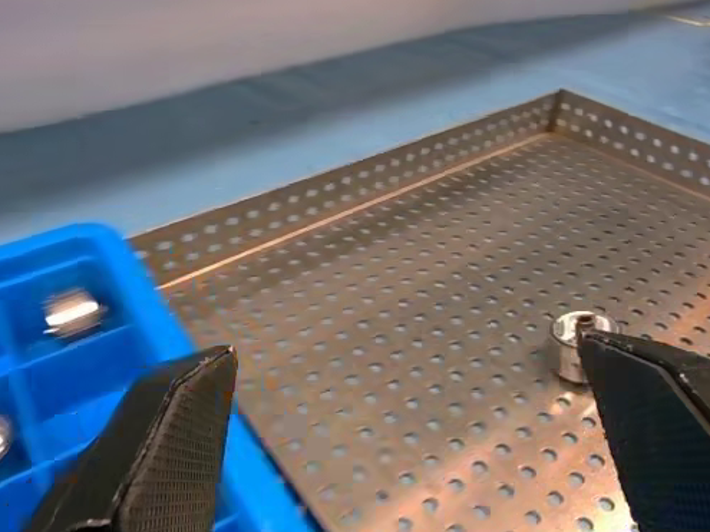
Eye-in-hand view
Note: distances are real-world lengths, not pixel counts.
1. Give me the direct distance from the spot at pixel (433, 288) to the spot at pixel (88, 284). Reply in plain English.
Roughly 19.2 cm in a straight line.
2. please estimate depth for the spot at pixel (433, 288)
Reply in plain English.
Approximately 34.4 cm.
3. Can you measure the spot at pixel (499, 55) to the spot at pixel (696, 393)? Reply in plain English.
About 70.8 cm apart.
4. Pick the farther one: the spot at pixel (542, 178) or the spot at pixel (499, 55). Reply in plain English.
That's the spot at pixel (499, 55).
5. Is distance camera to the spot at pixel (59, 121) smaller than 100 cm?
yes
